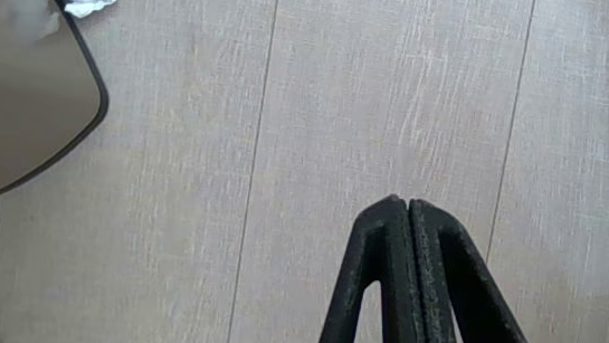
Input: If I'm looking through this camera, how far away is the point at x=62, y=145?
Output: 583 millimetres
Input: Give the depth of the point at x=66, y=22 relative to the camera.
Output: 603 millimetres
Input: Let me know the depth of the point at x=108, y=40.
Output: 621 millimetres
Input: What is the distance between the point at x=108, y=40 and the point at x=557, y=9, measured point to point?
Output: 369 millimetres
Input: The point at x=265, y=123 and the point at x=66, y=22: distance?
Output: 174 millimetres
Input: depth of the point at x=513, y=213
Output: 612 millimetres
